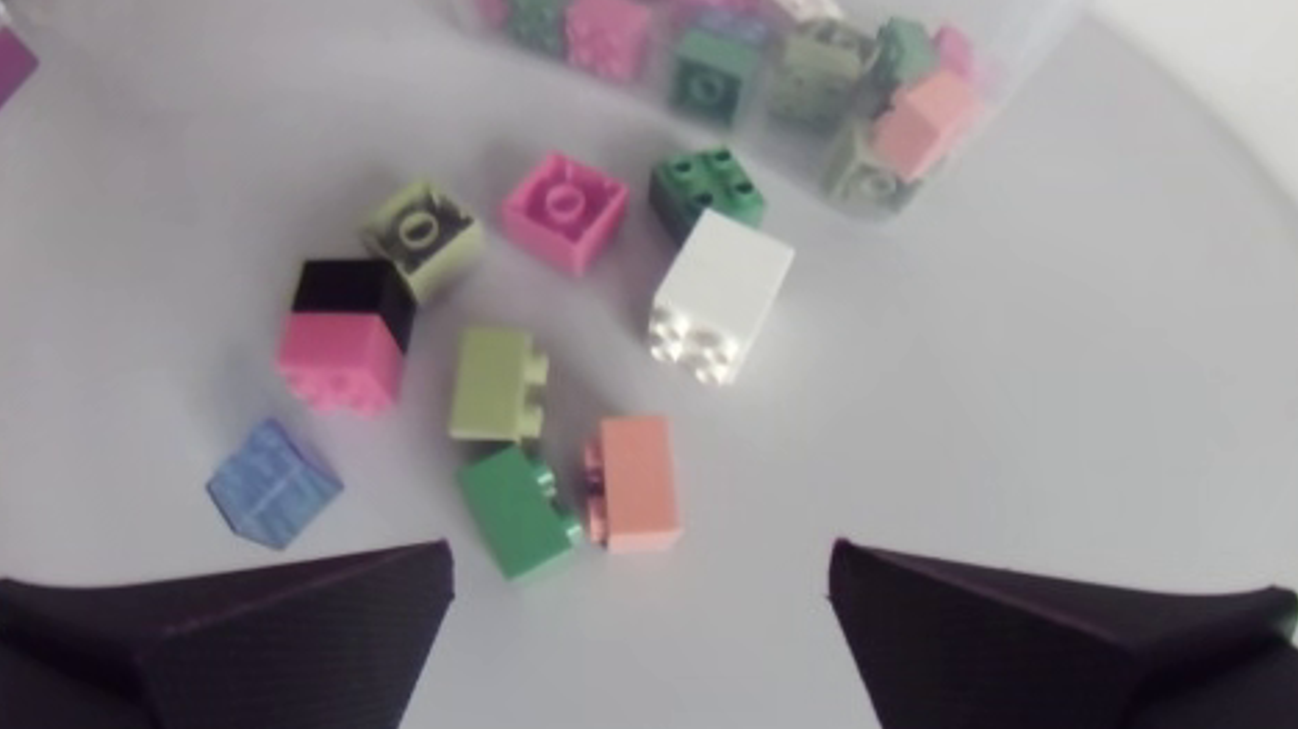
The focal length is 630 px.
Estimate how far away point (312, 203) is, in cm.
22.2
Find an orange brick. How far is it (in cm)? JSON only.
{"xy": [636, 483], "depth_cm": 16.1}
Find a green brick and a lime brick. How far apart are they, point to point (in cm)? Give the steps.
Green brick: at (514, 508), depth ≈ 15.6 cm
Lime brick: at (503, 381), depth ≈ 16.8 cm
Difference in the image plane ≈ 3.3 cm
Depth difference = 16.8 - 15.6 = 1.2 cm
Straight-line distance = √(difference in the image plane² + depth difference²) = √(3.3² + 1.2²) = 3.5 cm
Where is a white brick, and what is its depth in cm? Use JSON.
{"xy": [719, 289], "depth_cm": 18.5}
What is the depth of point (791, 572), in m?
0.186
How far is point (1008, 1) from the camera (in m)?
0.122
